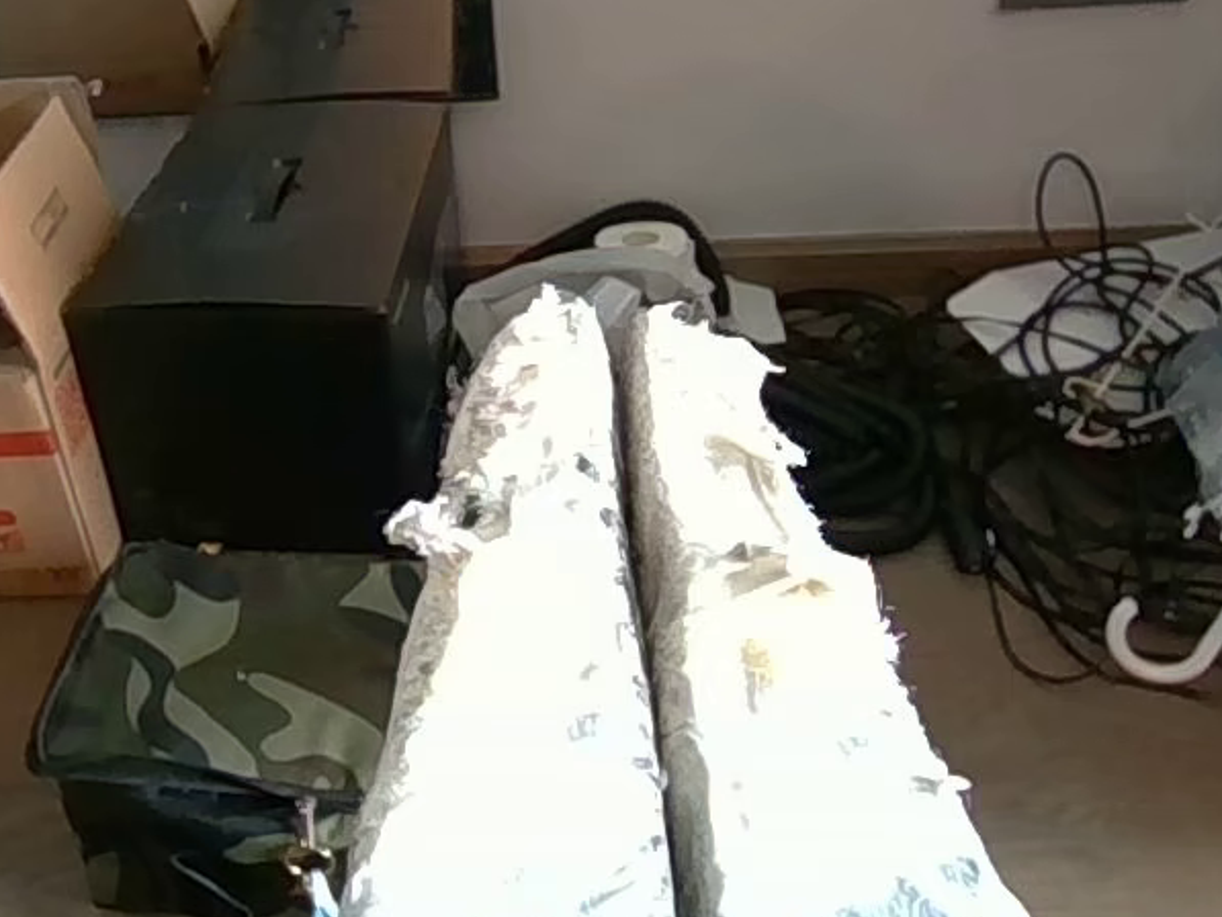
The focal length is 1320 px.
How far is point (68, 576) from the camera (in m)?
1.120
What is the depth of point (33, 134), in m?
1.050
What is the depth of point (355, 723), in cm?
78.5
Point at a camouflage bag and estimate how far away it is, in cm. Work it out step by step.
Position in the image: (213, 715)
Opposite edges: (166, 912), (252, 554)
Span in pixels = √((252 − 166)² + (912 − 554)²) = 368 px
Actual span ≈ 23.6 cm
Distance = focal length × actual span ÷ span in pixels = 1320 × 23.6 ÷ 368 = 84.7 cm
